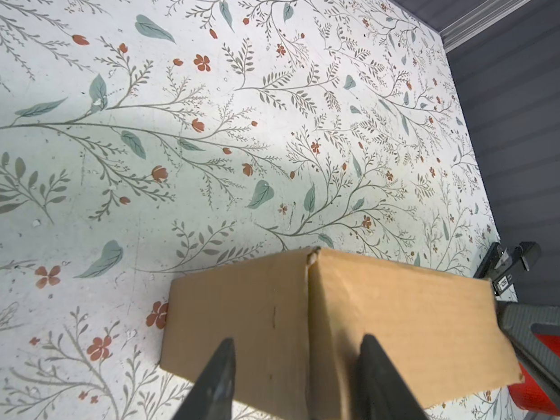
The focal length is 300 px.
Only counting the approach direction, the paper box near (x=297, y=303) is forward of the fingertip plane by 9 mm.
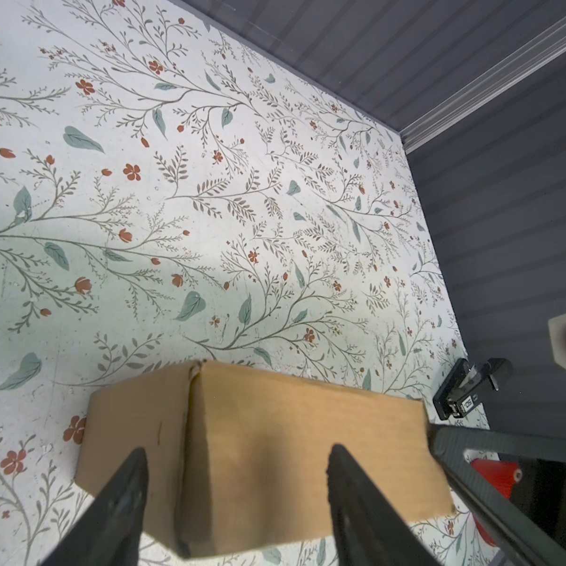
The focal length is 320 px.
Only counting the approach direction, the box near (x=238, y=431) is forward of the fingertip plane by 10 mm.
